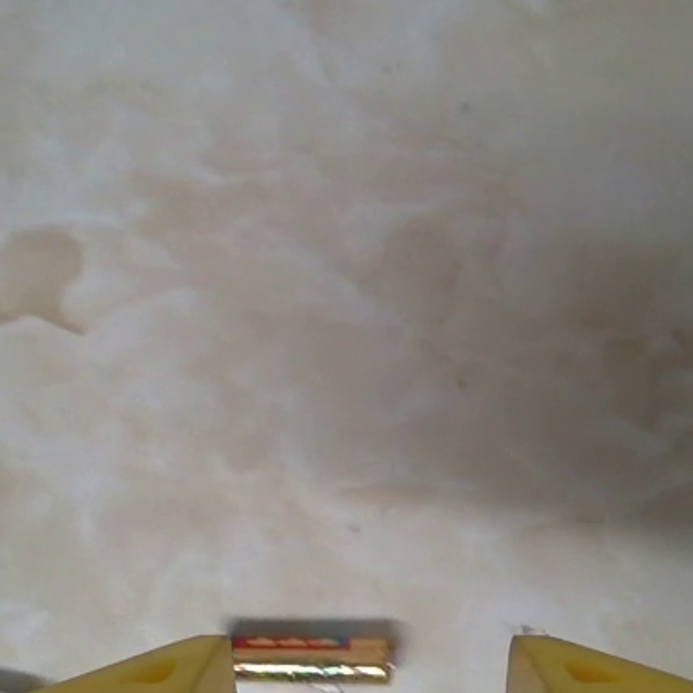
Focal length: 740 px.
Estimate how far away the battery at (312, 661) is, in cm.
16.8
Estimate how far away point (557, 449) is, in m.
0.16
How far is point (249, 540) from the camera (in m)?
0.18
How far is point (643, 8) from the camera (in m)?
0.16
